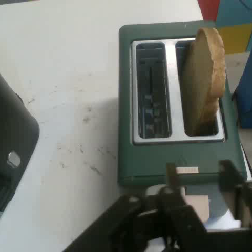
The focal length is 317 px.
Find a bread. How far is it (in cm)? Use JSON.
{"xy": [204, 79], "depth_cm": 32.8}
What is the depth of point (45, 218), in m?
0.441
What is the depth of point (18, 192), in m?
0.458
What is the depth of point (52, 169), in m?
0.475
